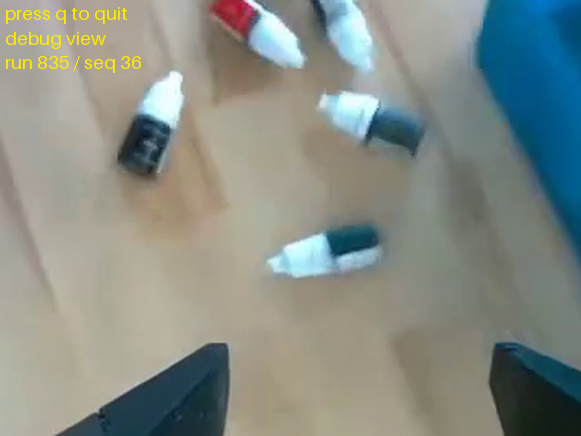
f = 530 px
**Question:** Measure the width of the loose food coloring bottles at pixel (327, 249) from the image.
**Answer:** 0.018 m

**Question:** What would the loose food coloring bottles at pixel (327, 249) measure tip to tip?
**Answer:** 0.050 m

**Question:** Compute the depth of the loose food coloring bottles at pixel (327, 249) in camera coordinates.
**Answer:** 0.229 m

